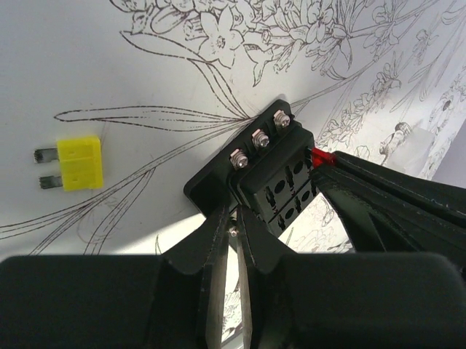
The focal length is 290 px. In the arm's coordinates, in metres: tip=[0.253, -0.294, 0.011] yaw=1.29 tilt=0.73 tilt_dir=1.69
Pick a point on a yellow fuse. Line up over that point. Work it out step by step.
Yellow fuse: at (78, 155)
Where the gripper would land: (221, 209)
Offset right in the picture: about -0.055 m
Offset up in the picture: about 0.053 m
Picture right, in the arm's axes = (cos(yaw), sin(yaw)) = (cos(1.29), sin(1.29)) = (0.277, 0.961)
Picture up, in the arm's axes = (-sin(yaw), cos(yaw)) = (-0.961, 0.277)
Move = offset right * picture right + offset up * picture up = -0.055 * (0.277, 0.961) + 0.053 * (-0.961, 0.277) = (-0.066, -0.038) m
New position = tip + move = (0.253, -0.294) + (-0.066, -0.038) = (0.187, -0.332) m
Length of the move = sqrt((-0.066)^2 + (-0.038)^2) = 0.076 m
Lined up to begin with (within 0.02 m)? 0.076 >= 0.02, so no
